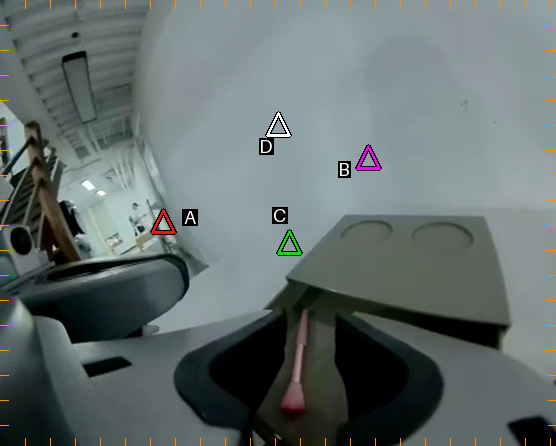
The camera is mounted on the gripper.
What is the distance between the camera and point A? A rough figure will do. 328 centimeters.
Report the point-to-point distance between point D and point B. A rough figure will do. 30 centimeters.
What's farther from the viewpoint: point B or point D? Point D.
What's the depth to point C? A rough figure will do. 49 centimeters.
